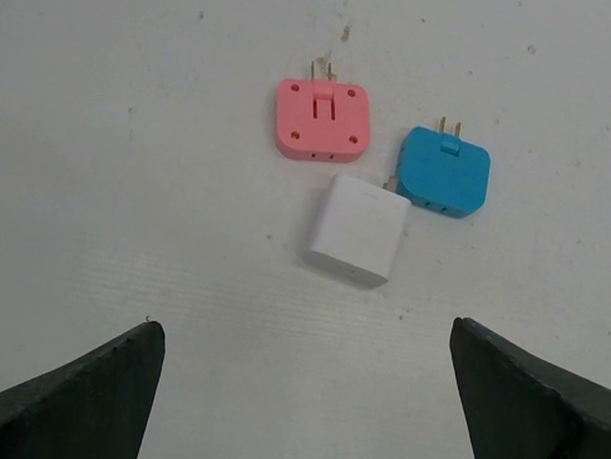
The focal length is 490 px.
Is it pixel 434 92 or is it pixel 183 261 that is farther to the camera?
pixel 434 92

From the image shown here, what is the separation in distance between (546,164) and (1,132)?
0.381 m

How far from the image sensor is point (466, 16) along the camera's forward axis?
40.1 centimetres

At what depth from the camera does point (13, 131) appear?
31.3cm

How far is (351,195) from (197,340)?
0.422ft

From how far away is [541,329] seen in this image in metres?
0.333

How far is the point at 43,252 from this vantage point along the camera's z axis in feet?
0.968

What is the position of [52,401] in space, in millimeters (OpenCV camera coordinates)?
(-46, 31, 89)

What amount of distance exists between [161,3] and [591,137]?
34.9cm

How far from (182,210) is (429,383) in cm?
19.4

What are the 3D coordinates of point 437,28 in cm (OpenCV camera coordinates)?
(10.7, -16.2, 39.3)

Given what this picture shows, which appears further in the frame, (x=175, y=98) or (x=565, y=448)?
(x=175, y=98)

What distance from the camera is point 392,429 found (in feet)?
0.976

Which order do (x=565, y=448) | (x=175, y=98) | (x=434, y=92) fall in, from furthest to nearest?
(x=434, y=92) > (x=175, y=98) > (x=565, y=448)

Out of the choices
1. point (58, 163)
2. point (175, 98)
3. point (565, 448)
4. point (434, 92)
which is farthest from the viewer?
point (434, 92)

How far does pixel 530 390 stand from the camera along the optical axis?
88 millimetres

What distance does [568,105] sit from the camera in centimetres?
39.4

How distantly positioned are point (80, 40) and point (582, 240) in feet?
1.268

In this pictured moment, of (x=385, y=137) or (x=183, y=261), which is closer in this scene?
(x=183, y=261)

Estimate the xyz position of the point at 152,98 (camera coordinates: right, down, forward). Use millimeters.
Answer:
(-102, -87, 334)

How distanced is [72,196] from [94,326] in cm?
8.2

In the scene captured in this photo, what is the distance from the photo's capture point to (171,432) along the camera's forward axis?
0.912 feet

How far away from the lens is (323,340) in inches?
12.06
